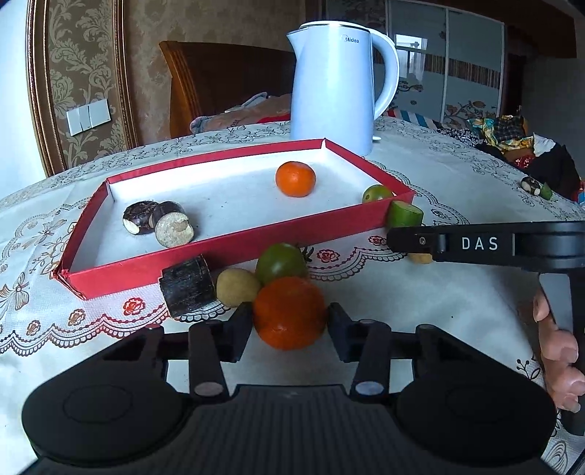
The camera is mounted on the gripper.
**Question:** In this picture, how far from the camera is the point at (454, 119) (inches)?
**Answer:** 107.7 inches

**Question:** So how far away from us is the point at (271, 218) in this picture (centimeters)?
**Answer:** 26.7 centimeters

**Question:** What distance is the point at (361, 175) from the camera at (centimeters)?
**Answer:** 32.3 centimeters

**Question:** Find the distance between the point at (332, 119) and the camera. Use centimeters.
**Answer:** 40.3 centimeters

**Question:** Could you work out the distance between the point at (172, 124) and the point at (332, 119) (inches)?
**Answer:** 38.6 inches

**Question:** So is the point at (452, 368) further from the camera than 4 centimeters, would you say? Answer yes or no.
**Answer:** yes

